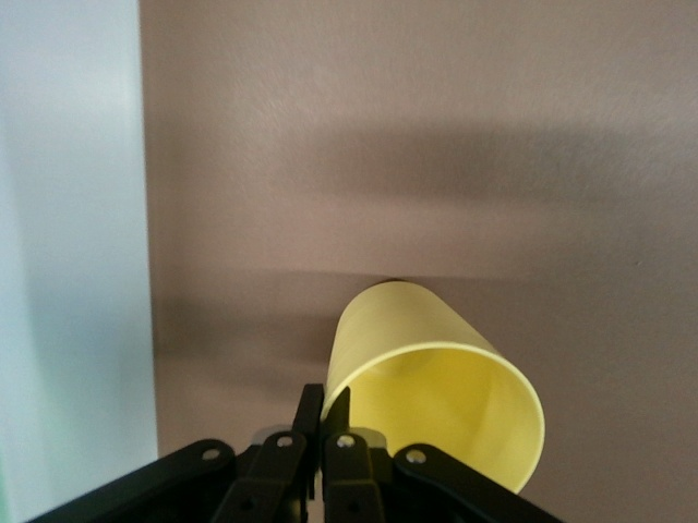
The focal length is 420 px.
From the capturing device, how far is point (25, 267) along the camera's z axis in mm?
220

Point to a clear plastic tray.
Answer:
[65,272]

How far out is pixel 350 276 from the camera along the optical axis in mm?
213

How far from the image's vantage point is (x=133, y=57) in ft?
0.615

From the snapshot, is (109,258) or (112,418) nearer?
(109,258)

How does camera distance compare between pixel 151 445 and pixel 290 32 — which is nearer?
pixel 290 32

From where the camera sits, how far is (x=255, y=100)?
0.191 m

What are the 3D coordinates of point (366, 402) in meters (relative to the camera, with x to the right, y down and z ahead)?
(0.007, 0.066, 0.203)

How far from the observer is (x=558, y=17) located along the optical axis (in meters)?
0.176

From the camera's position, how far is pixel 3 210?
211mm

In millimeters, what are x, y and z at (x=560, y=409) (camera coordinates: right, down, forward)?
(114, 78, 229)

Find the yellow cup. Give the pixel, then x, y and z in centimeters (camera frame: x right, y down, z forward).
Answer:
(436, 382), at (4.2, 5.8, 20.9)

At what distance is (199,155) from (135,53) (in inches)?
1.98

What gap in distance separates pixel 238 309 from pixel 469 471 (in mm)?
149

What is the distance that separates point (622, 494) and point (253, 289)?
24.2cm

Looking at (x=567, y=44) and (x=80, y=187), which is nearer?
(x=567, y=44)

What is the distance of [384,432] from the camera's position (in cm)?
18.8

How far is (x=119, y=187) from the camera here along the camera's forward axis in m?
0.205

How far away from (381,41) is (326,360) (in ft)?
0.514
